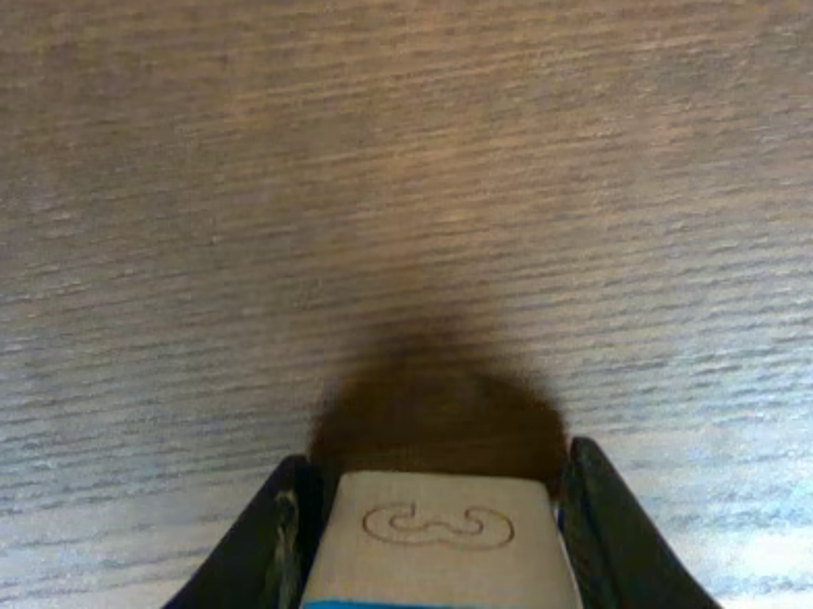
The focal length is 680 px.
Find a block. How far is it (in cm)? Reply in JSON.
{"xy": [438, 552], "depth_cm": 7.9}
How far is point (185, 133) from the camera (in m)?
0.095
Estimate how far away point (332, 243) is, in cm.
9.7
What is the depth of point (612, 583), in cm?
6.7
